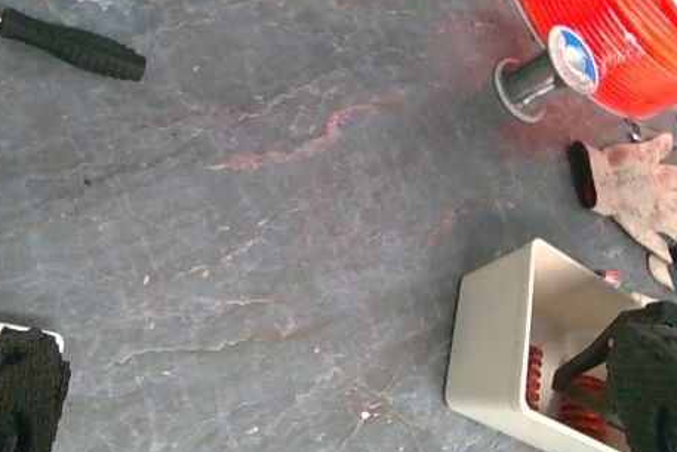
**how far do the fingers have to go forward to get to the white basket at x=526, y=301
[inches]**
8.4 in

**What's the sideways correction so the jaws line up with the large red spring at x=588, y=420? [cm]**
Right 16.5 cm

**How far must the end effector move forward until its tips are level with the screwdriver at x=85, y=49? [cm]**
24.2 cm

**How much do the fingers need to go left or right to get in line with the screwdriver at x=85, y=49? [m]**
Left 0.144 m

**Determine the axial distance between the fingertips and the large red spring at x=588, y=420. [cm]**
21.2 cm

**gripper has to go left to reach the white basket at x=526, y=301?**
No

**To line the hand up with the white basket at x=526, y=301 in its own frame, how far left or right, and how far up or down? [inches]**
Right 4.3 in and down 5.7 in

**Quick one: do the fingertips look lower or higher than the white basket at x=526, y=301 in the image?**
Lower

